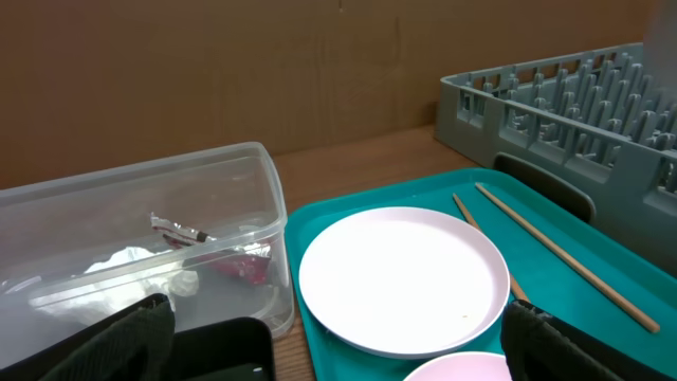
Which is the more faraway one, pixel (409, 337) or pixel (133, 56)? pixel (133, 56)
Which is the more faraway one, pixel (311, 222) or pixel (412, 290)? pixel (311, 222)
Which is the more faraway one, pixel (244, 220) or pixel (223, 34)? pixel (223, 34)
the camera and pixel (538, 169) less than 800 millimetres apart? yep
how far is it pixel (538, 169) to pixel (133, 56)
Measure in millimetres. around 569 millimetres
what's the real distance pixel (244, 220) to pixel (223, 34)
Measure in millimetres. around 286 millimetres
